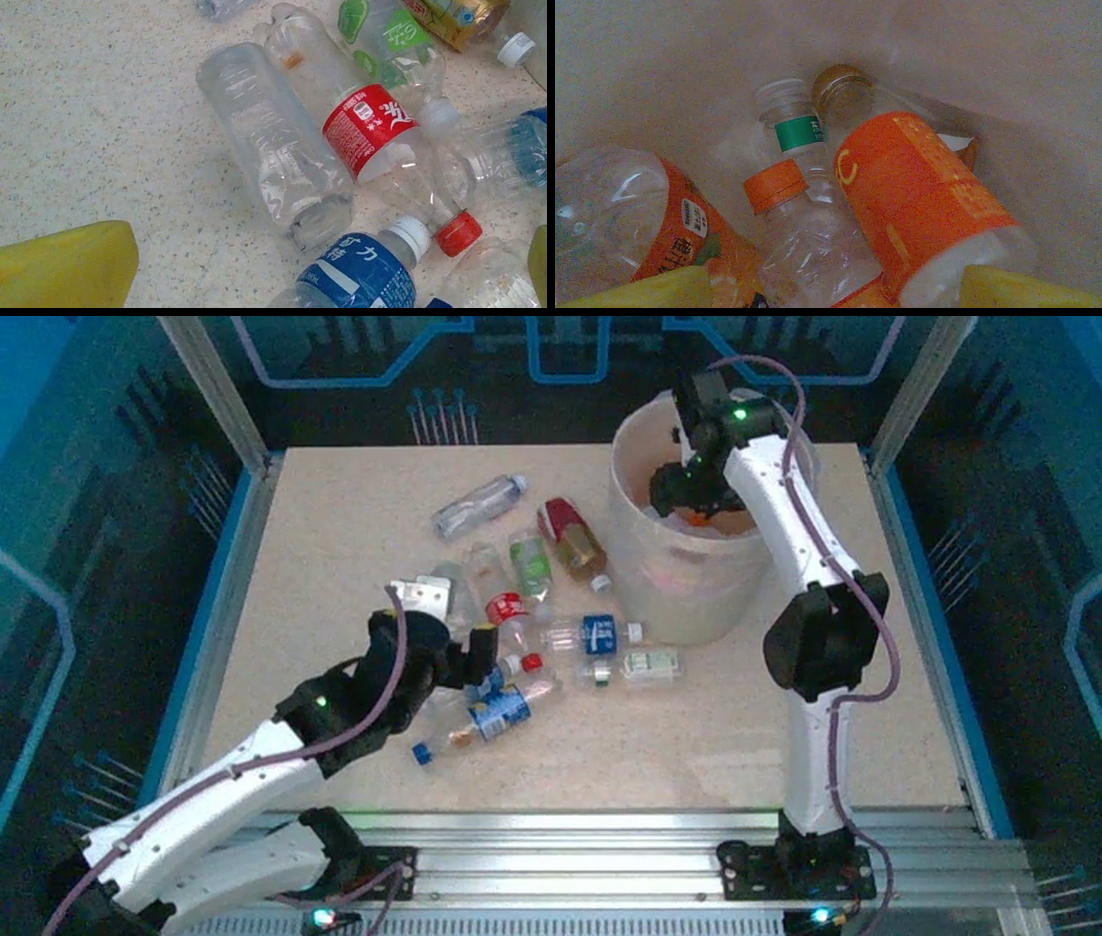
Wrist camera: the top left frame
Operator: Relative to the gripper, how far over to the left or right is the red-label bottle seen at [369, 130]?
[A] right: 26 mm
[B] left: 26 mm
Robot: [A]
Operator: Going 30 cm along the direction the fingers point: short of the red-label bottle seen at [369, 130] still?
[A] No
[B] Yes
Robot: [A]
